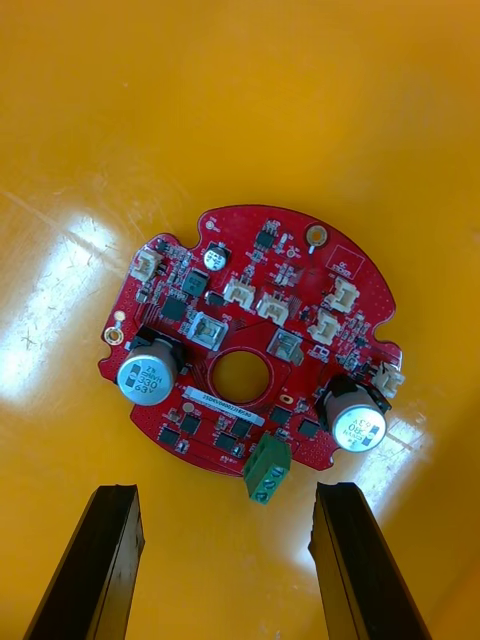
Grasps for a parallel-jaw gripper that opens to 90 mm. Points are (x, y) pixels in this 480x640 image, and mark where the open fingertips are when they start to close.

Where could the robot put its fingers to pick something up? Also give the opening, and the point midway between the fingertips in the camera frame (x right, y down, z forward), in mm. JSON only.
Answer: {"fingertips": [[161, 422], [285, 177]], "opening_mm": 87, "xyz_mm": [-3, -2, 124]}

